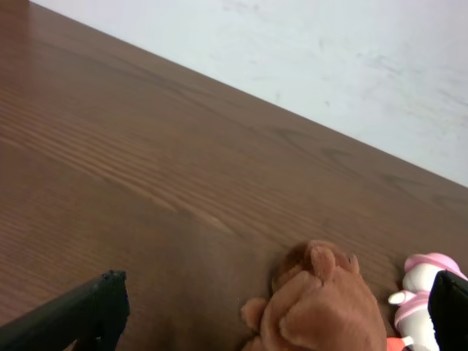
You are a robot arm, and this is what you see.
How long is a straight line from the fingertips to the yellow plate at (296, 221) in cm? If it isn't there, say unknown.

unknown

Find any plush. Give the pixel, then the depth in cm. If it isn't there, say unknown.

(323, 305), 18.3 centimeters

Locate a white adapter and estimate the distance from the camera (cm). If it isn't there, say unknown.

unknown

